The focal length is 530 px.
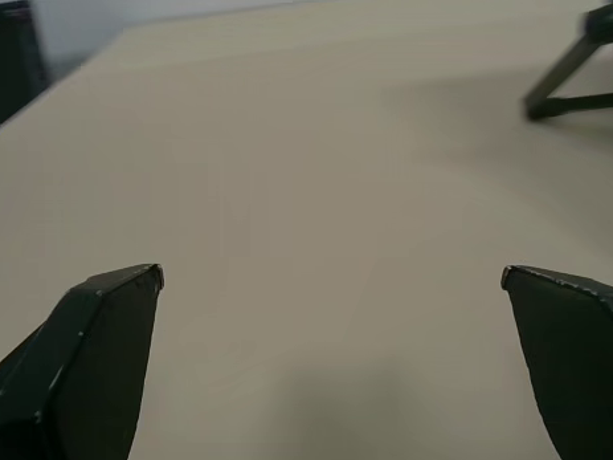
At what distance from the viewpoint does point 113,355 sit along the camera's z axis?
0.246ft

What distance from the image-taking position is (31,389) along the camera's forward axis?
5.9 cm

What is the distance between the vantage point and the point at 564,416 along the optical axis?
0.272 feet

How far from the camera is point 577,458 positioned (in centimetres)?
7.9

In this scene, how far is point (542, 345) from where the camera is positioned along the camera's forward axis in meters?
0.09

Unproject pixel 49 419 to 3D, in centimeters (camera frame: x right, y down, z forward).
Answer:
(-2.9, 2.2, 5.8)

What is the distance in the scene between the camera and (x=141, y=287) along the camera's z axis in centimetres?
9.1

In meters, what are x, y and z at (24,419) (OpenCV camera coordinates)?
(-0.031, 0.021, 0.056)

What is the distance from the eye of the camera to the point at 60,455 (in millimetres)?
60

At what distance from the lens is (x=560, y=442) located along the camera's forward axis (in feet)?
0.28

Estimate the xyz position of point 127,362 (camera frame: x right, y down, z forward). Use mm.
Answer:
(-28, 21, 82)

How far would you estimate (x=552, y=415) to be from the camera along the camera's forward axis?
0.284 feet
